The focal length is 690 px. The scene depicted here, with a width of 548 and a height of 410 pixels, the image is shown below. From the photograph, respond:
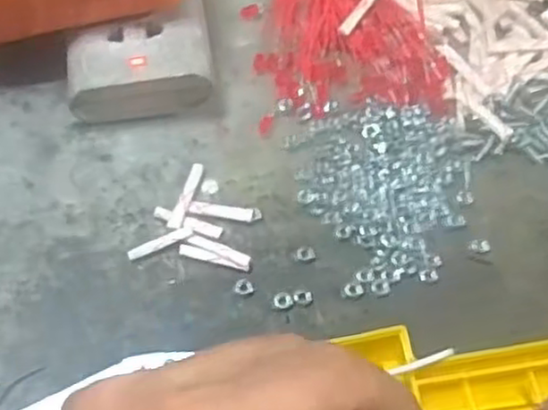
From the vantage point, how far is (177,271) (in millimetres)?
278

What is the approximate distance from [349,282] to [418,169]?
0.202 feet

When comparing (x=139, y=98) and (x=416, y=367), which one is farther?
(x=139, y=98)

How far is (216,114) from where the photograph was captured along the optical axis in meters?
0.320

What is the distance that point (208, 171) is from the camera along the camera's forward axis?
30.4 cm

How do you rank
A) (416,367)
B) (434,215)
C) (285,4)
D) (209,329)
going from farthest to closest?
(285,4) → (434,215) → (209,329) → (416,367)

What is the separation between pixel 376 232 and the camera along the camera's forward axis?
295 mm

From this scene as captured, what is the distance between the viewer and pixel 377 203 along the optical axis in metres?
0.301

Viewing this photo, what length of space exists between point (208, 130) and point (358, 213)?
7.5 cm

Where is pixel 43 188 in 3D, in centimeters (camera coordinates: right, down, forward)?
(-10.0, -0.7, 29.1)

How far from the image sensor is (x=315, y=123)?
319 millimetres

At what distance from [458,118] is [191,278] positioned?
0.139 meters

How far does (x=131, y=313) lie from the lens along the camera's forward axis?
0.267m

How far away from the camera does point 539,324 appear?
286 millimetres

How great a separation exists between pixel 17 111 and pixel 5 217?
2.19 inches

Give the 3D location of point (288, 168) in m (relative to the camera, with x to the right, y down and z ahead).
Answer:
(0.005, -0.015, 0.308)

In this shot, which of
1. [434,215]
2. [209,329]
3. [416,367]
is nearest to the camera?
[416,367]

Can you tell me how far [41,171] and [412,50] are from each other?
0.175m

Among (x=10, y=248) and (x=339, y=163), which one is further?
(x=339, y=163)

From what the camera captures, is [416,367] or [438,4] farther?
[438,4]

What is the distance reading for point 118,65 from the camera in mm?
290

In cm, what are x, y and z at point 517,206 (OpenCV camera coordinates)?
(10.0, 0.2, 31.4)

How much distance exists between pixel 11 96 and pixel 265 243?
0.137m
